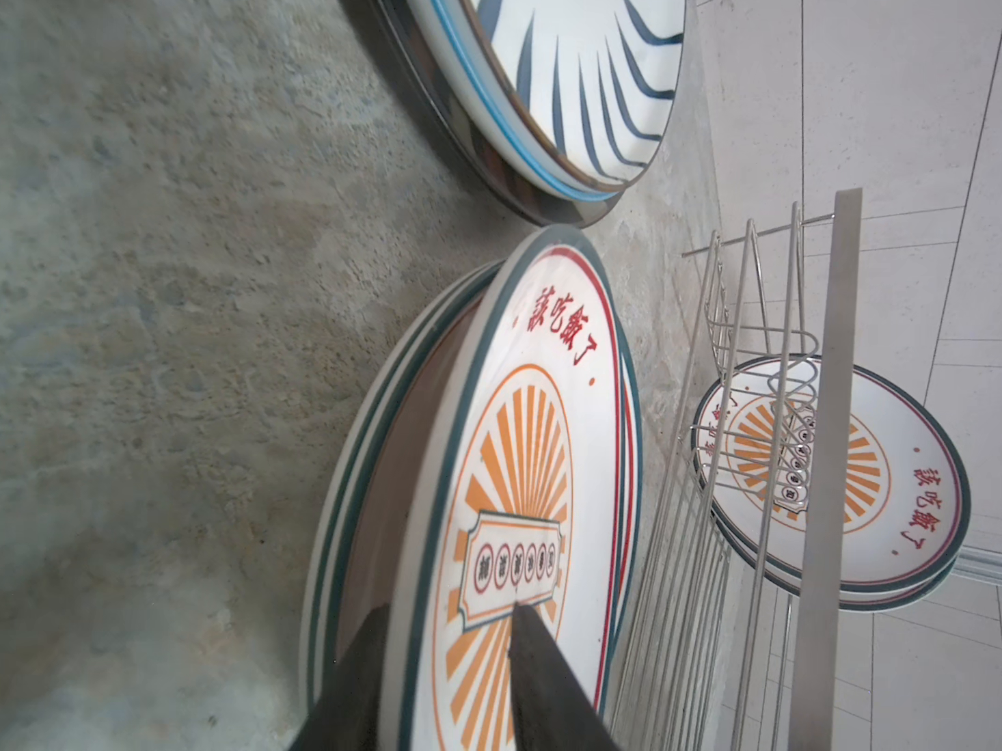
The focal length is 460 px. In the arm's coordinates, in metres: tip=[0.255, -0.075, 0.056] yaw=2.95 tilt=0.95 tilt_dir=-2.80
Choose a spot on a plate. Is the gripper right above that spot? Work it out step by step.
Plate: at (905, 484)
Going straight down, the gripper lands at: (305, 561)
Offset right in the picture ≈ 0.414 m
Offset up in the picture ≈ -0.042 m, ignoring height (the point only appears above the landing spot because of the viewpoint)
Picture right, in the arm's axes = (cos(yaw), sin(yaw)) = (cos(2.95), sin(2.95)) = (-0.982, 0.190)
Picture up, in the arm's axes = (-sin(yaw), cos(yaw)) = (-0.190, -0.982)
Move = offset right × picture right + offset up × picture up = 0.414 × (-0.982, 0.190) + (-0.042) × (-0.190, -0.982) = (-0.399, 0.120) m
New position = tip + move = (0.255, -0.075) + (-0.399, 0.120) = (-0.144, 0.045) m
Length of the move = √((-0.399)² + 0.120²) = 0.417 m
Lined up (within 0.02 m)? 0.417 ≥ 0.02, so no
